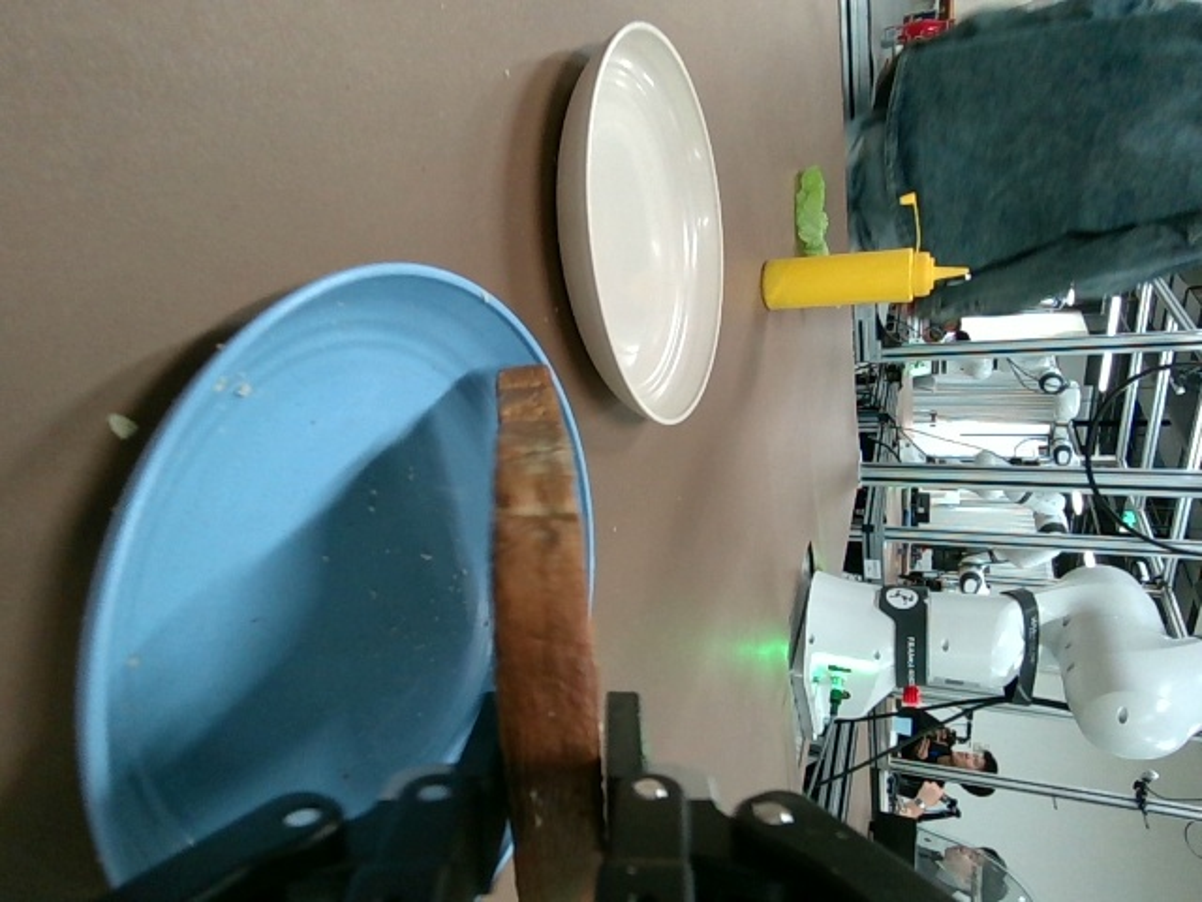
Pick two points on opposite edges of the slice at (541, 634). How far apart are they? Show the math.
Real span: about 1.8 cm
Edges: (495, 637), (593, 632)
Span in the image = sqrt((593 - 495)^2 + (637 - 632)^2) = 98 px
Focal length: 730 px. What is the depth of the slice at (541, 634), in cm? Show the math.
Distance = focal length * real span / span in the image = 730 * 1.8 / 98 = 13.4 cm
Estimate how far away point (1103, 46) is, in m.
1.234
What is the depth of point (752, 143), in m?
0.666
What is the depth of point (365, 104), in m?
0.224
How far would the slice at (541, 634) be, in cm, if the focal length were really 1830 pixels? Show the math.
Distance = focal length * real span / span in the image = 1830 * 1.8 / 98 = 33.6 cm
